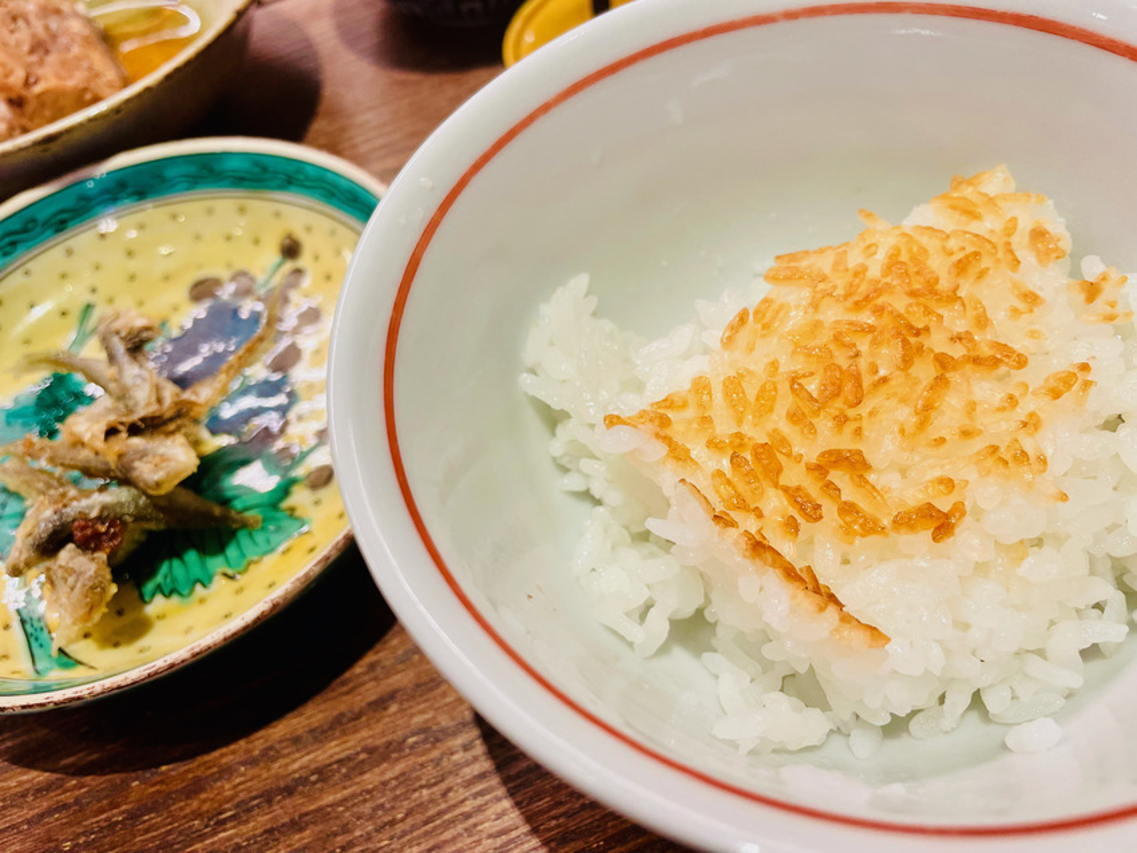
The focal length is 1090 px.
### Estimate depth: the golden toasted rice piece @ 878,385.
Approx. 120 millimeters.

### Please identify which of pixel 614,92 and pixel 1057,495 is nearest the camera.
Pixel 1057,495.

### Need depth of pixel 456,163 from the camera.
Approx. 123 millimeters.

### The golden toasted rice piece @ 878,385 is how far from pixel 614,92?
Approx. 48 millimeters.

### Estimate depth: pixel 607,269.
Approx. 146 millimeters.

